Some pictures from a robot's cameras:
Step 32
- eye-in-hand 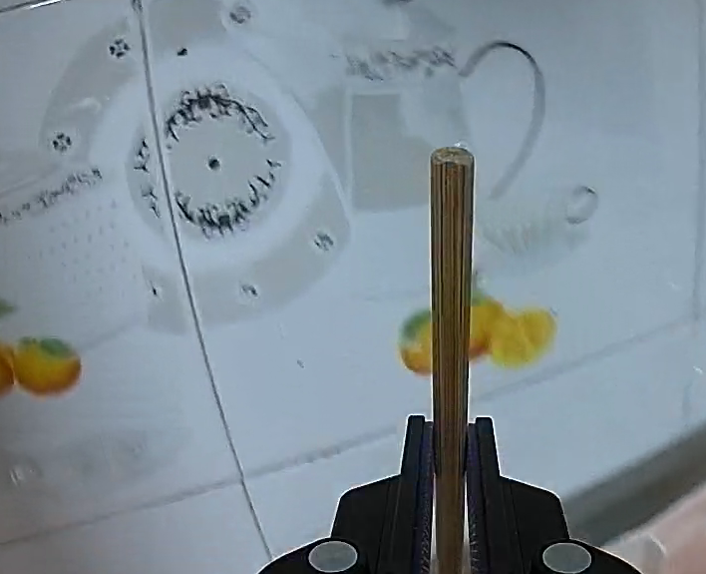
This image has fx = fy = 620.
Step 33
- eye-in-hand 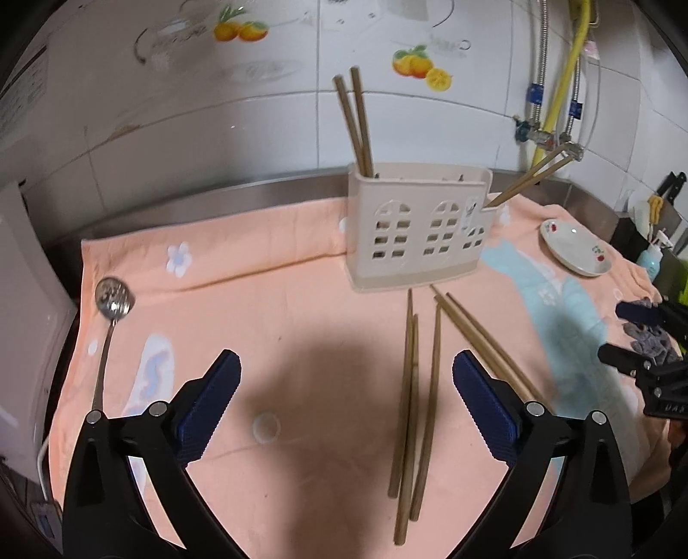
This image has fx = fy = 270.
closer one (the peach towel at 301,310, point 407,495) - point 407,495
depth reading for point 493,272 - 35.9 centimeters
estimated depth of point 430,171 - 29.9 centimeters
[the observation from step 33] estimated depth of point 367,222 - 26.2 centimeters
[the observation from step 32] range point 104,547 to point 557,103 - 34.8 centimeters
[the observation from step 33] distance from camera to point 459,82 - 29.2 centimeters
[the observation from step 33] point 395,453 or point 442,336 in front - point 395,453
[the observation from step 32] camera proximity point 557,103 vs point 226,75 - point 226,75
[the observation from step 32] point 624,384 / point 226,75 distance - 32.2 centimeters
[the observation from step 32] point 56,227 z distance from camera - 24.8 centimeters
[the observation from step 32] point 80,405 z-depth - 27.5 centimeters
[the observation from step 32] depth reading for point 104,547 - 30.1 centimeters
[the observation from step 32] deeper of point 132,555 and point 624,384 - point 624,384
